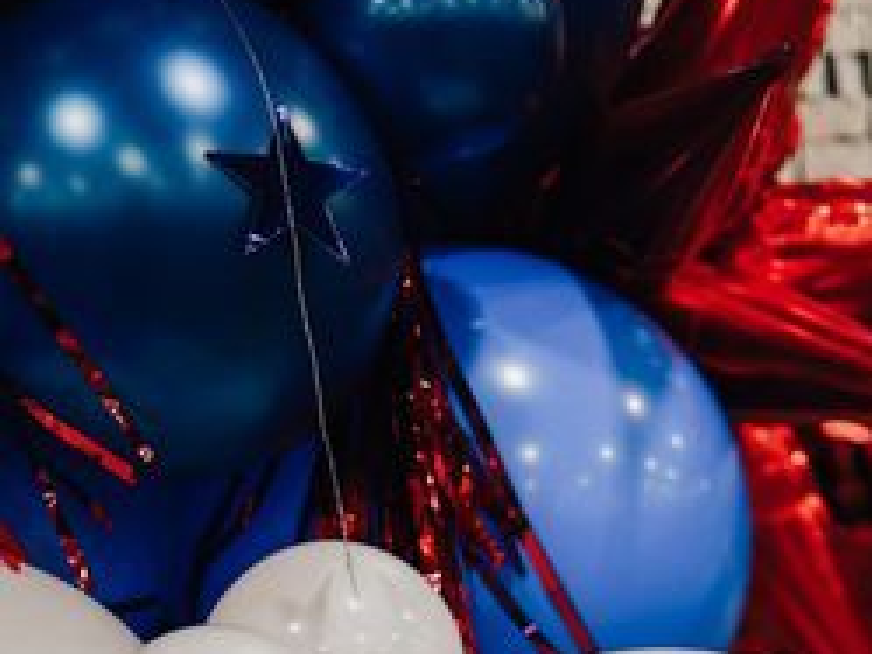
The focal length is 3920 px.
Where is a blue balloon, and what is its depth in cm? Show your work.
Pixel: (600, 459)
Edges: (506, 253), (684, 648)
Span in pixels = sqrt((684 - 506)^2 + (648 - 253)^2) = 433 px
True span: about 17.8 cm
Distance = focal length * true span / span in pixels = 3920 * 17.8 / 433 = 161.1 cm
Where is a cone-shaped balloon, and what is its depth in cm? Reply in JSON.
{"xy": [807, 354], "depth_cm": 166.1}
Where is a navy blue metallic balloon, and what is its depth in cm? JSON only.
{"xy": [450, 54], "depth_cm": 151.3}
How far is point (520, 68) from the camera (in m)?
1.53
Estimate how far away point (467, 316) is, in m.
1.59
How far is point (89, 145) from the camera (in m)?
1.44
